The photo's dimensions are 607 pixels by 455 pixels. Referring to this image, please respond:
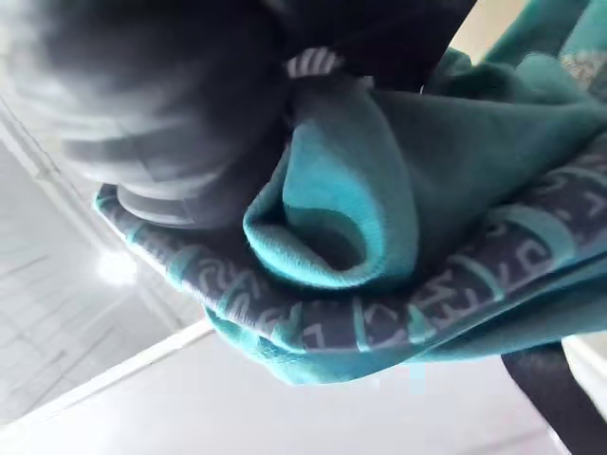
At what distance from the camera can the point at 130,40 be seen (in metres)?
0.048

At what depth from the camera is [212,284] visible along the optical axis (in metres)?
0.070

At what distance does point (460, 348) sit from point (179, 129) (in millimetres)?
90

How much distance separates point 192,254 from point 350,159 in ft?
0.142

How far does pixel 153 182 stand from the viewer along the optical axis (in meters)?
0.065

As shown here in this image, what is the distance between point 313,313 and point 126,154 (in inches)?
2.11

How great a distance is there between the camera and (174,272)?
0.247 feet

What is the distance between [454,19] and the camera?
6.9 centimetres

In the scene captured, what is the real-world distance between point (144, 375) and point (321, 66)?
746mm

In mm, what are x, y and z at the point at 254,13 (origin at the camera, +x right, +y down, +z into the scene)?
(-7, -39, 50)

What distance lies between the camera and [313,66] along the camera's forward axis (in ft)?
0.222

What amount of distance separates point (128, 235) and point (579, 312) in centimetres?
11.8

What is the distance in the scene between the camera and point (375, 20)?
0.063 m

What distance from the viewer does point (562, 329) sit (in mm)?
77

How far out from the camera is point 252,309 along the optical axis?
69 mm

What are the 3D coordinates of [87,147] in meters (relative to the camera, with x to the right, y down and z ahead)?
(-0.045, -0.020, 0.062)

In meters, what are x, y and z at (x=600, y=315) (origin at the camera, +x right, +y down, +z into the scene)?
(0.076, 0.019, 0.070)

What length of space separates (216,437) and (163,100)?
69.6 centimetres
